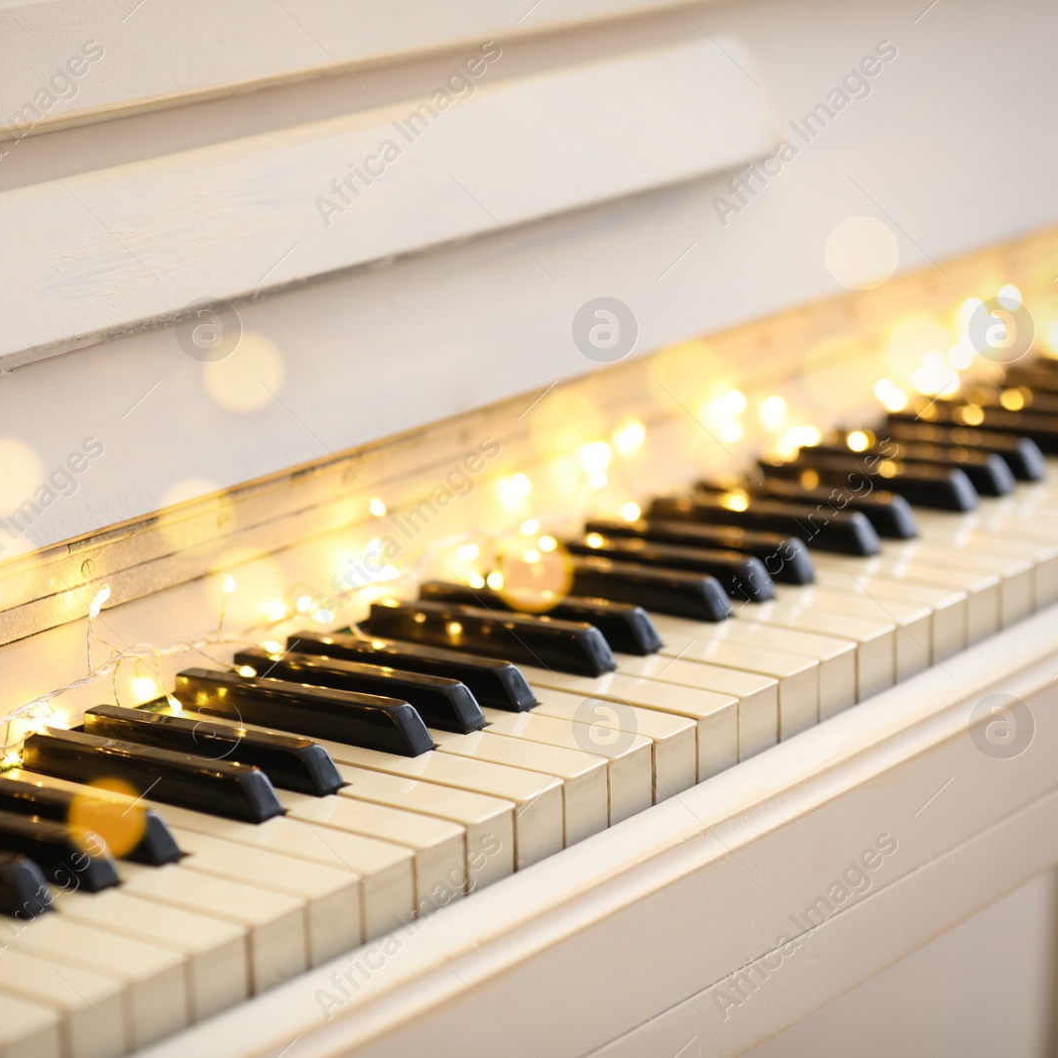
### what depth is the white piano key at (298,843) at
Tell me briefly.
66.9 centimeters from the camera.

